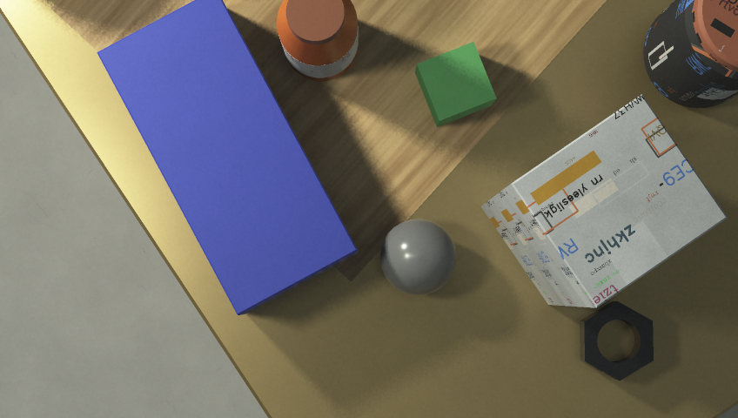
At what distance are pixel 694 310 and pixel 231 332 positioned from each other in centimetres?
26.5

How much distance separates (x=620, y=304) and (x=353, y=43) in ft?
0.688

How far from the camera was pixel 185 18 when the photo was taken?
861 mm

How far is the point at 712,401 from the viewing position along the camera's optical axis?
0.908 m

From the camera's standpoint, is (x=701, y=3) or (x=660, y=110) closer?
(x=701, y=3)

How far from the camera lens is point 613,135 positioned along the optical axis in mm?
722

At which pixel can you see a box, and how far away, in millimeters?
(227,153), 857 millimeters

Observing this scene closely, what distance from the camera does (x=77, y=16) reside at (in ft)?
3.017

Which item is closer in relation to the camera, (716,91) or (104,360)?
(716,91)

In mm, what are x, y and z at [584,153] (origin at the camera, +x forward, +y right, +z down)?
(721, 98, -25)

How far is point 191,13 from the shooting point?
861 mm

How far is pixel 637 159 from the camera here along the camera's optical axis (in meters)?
0.721

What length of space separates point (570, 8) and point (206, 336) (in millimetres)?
807

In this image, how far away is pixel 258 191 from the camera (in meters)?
0.856

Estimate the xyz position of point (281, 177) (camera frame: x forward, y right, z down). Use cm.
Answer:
(85.6, -4.7, -1.7)

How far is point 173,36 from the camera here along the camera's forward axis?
86.0 cm

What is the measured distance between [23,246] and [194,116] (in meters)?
0.828

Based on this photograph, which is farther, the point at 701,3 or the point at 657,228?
the point at 701,3
